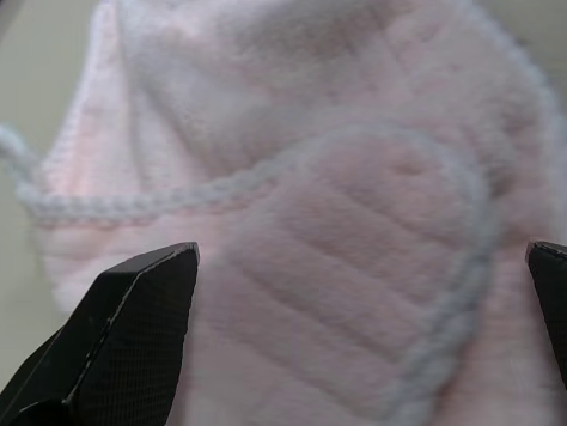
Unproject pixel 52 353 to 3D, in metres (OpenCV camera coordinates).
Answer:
(-0.030, 0.018, 0.063)

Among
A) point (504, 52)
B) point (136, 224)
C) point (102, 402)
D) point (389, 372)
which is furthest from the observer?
point (136, 224)

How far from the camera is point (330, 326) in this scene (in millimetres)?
95

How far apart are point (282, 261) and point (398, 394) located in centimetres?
3.6

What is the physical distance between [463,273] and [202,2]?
0.247 metres

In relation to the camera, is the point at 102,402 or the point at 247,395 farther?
the point at 247,395

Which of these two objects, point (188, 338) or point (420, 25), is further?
point (420, 25)

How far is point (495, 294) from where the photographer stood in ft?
0.317

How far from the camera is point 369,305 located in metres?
0.095

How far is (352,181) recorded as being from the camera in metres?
0.106

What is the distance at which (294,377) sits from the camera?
0.094 metres

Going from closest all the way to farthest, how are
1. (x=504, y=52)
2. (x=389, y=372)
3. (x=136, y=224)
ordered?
(x=389, y=372)
(x=504, y=52)
(x=136, y=224)

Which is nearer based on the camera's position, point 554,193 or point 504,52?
point 554,193

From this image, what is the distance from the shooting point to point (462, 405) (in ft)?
0.297

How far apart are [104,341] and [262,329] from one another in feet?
0.134

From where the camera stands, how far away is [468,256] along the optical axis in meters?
0.100

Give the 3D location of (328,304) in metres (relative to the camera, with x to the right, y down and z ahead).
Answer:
(0.009, 0.019, 0.096)

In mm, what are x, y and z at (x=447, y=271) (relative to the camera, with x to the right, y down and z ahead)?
(35, 12, 98)

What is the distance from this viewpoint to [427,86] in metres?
0.139

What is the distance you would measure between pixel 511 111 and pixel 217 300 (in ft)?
0.286

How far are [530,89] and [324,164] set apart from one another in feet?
0.200

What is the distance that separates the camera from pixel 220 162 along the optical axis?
0.170m
